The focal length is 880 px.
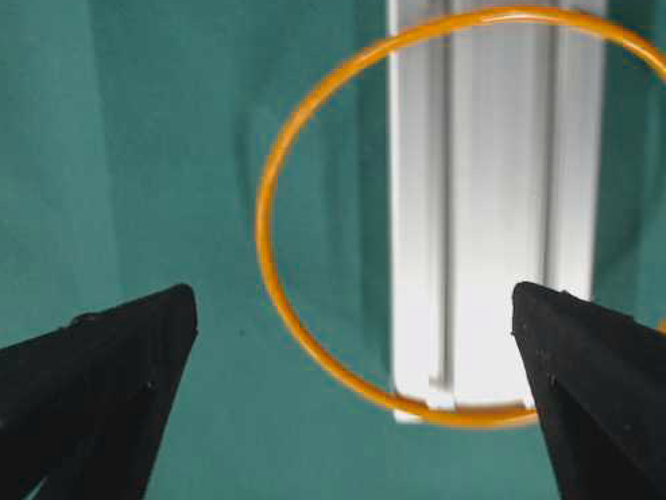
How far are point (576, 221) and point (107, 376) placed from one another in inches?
7.03

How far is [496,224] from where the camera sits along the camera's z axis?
0.26 metres

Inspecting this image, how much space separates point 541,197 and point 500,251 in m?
0.02

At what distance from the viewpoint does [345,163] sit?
28.1 centimetres

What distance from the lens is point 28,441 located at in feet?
0.29

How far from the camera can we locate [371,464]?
12.51 inches

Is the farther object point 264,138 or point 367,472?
point 367,472

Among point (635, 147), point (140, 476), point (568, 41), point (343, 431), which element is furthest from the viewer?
point (343, 431)

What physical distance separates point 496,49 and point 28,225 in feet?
0.52

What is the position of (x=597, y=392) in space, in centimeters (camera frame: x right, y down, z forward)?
(3.3, 1.8, 10.9)

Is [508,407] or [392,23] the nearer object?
[392,23]

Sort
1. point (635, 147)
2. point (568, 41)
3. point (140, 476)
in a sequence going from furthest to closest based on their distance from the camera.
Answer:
1. point (635, 147)
2. point (568, 41)
3. point (140, 476)

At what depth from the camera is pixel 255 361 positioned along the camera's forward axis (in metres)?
0.30

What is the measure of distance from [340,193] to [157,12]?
0.258ft

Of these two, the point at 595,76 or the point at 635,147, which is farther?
the point at 635,147

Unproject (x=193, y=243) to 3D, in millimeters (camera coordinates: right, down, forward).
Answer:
(-46, -2, 290)

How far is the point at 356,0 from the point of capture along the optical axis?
0.27m

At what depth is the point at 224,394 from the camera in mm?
307

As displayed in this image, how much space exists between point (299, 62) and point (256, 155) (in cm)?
3.2

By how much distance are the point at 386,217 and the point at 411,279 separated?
1.17 inches

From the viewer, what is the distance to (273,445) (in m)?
0.31

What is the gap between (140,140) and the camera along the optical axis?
0.28 meters

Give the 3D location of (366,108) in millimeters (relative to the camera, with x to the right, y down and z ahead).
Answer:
(10, -44, 275)
